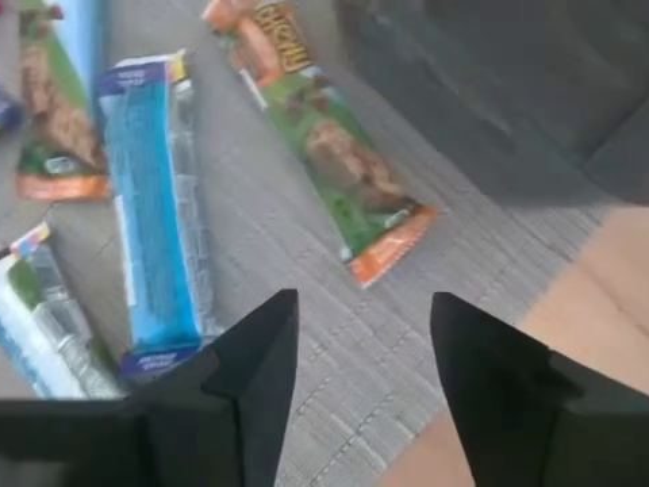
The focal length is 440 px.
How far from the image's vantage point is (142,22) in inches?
7.82

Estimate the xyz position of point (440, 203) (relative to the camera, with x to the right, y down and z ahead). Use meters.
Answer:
(0.050, -0.017, 0.187)

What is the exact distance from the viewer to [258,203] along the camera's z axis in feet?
0.62

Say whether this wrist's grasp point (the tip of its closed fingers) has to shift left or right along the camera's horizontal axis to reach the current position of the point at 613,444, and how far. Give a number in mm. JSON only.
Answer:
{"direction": "right", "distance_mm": 22}

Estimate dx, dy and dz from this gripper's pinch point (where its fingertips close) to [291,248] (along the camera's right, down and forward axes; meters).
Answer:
(-0.025, -0.017, 0.079)

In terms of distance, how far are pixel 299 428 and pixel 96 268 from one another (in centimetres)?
11.1

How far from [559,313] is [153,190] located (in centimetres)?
17.5

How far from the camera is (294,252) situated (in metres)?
0.19

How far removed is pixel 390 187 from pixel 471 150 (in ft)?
0.13

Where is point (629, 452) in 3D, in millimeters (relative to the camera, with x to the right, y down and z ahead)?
(33, 23, 47)

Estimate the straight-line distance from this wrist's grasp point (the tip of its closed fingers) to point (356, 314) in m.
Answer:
0.08

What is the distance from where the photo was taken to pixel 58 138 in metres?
0.18

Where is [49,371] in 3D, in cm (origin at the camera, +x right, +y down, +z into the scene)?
(-10.6, 4.9, 16.8)

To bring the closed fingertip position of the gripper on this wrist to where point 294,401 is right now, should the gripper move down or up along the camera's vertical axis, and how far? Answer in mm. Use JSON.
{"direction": "down", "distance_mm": 47}

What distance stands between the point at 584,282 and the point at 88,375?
0.20 meters

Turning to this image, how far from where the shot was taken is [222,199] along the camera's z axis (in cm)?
19.1

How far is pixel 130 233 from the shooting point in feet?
0.57

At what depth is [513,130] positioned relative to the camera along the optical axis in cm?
17.7

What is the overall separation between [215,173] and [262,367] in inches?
5.49

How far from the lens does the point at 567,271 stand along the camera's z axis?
0.602ft

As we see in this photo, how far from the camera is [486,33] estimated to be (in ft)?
0.60
